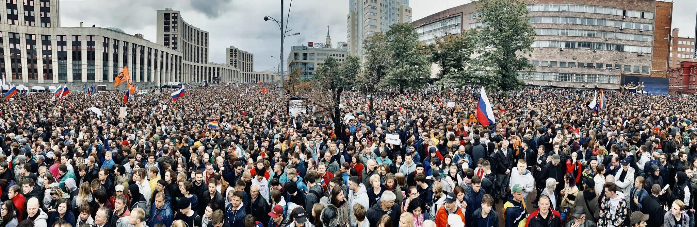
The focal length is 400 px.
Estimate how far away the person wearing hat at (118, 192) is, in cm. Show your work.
Endpoints: (109, 198), (130, 198)
Real size ≈ 31.9 cm
Size in the image = 130 - 109 = 21 px
Distance = focal length * real size / size in the image = 400 * 31.9 / 21 = 607.6 cm
